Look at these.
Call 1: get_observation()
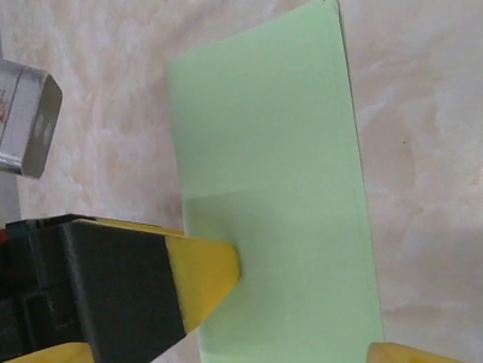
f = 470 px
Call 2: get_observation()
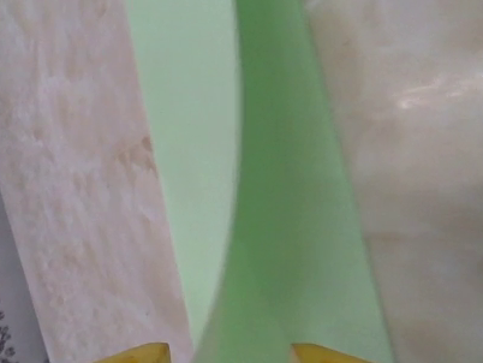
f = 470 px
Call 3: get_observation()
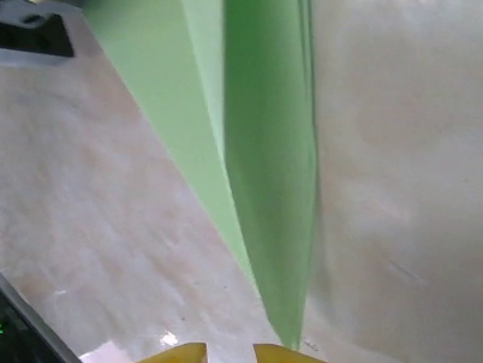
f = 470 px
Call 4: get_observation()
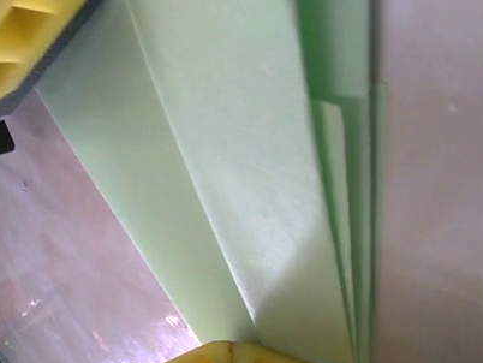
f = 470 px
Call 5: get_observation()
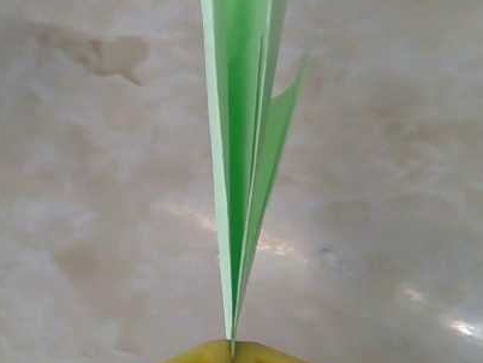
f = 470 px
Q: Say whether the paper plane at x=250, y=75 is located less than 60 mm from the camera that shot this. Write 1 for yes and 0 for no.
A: 0
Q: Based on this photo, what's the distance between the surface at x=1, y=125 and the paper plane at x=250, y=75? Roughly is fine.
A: Approximately 227 mm
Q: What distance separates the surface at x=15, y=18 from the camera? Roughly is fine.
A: Approximately 287 mm
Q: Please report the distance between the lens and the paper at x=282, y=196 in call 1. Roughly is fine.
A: Approximately 194 mm
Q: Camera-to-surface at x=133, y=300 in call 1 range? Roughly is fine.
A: Approximately 161 mm
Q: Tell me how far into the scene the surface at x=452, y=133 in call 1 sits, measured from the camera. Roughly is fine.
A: Approximately 133 mm
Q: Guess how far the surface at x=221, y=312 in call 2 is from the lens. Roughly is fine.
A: Approximately 200 mm
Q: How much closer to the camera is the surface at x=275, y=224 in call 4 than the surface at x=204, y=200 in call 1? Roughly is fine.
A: 169 mm
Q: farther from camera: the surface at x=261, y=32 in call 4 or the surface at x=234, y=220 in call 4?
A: The surface at x=234, y=220 in call 4
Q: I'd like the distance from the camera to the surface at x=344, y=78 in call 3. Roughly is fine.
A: Approximately 100 mm
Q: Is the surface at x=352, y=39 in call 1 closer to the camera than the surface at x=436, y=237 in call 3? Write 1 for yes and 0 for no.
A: 0
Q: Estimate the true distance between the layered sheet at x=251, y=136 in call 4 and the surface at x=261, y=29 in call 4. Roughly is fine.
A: Approximately 16 mm
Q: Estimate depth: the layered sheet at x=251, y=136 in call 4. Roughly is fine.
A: Approximately 72 mm
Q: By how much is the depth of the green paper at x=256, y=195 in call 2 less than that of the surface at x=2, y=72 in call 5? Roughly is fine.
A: 114 mm
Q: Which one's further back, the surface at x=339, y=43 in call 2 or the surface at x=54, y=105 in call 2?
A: The surface at x=54, y=105 in call 2
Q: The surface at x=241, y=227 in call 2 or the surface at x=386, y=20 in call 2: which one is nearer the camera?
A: The surface at x=386, y=20 in call 2
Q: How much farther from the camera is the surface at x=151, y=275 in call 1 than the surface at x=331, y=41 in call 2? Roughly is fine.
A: 40 mm
